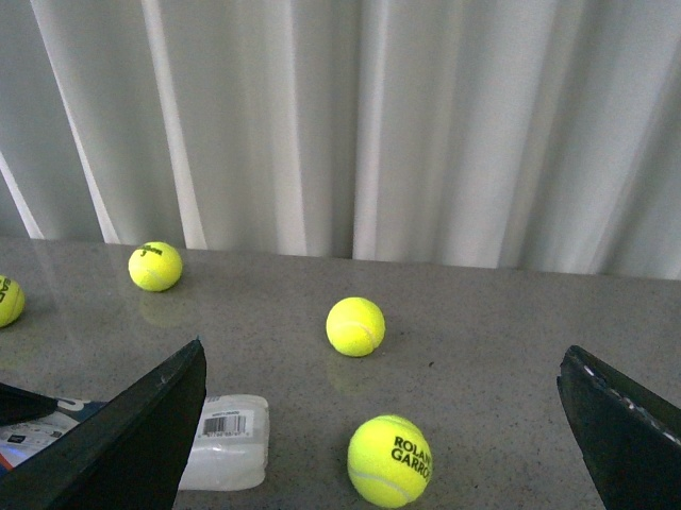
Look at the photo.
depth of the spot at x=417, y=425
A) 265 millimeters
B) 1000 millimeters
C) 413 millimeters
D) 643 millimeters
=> C
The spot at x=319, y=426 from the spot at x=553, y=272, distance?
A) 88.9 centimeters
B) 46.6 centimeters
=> B
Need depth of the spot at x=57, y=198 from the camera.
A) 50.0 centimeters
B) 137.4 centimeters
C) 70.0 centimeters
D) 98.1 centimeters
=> C
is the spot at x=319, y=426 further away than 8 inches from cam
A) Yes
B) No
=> A
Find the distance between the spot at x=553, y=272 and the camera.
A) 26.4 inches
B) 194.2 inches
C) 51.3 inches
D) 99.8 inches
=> A
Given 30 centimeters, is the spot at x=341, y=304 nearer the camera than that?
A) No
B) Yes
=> A
